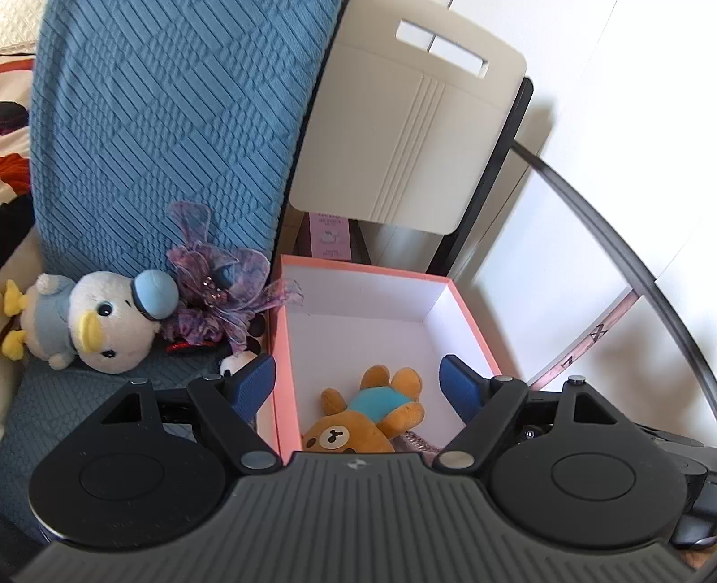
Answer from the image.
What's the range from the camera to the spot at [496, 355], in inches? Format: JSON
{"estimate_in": 22.9}
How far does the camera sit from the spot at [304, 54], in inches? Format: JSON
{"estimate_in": 9.9}
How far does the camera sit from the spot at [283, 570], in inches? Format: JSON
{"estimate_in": 1.4}
